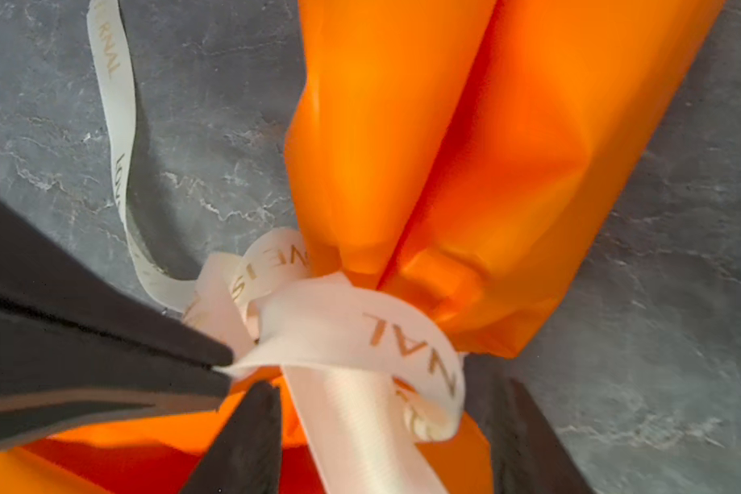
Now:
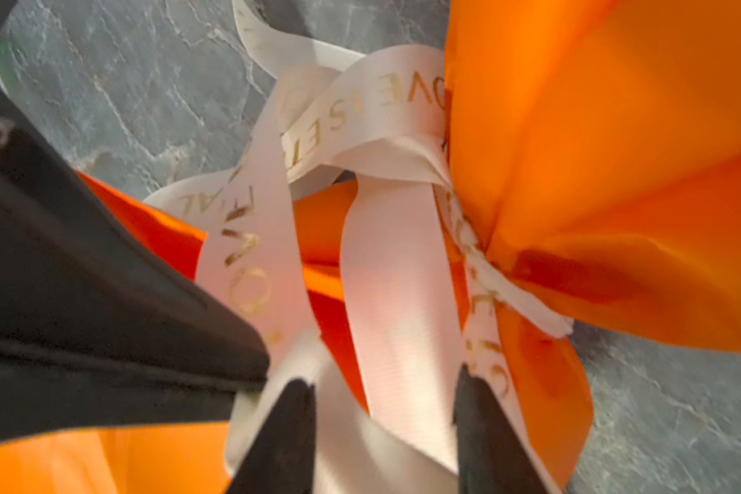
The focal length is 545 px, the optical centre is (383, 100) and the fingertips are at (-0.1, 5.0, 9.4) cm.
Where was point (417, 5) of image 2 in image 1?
[283, 213]
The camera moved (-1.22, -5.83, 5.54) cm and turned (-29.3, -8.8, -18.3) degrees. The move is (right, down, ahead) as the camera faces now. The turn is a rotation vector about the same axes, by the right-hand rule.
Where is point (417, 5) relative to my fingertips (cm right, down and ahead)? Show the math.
Same point in image 1: (283, 213)
Lens distortion: small, but non-square pixels can throw off triangulation
Depth by eye ≈ 18.8 cm
Right of the camera ≈ 1.2 cm
Down from the camera ≈ -3.1 cm
Offset = (right, down, depth) - fingertips = (1.2, -3.1, 18.8) - (-0.1, 5.0, 9.4) = (1.3, -8.1, 9.4) cm
Between the fingers? no
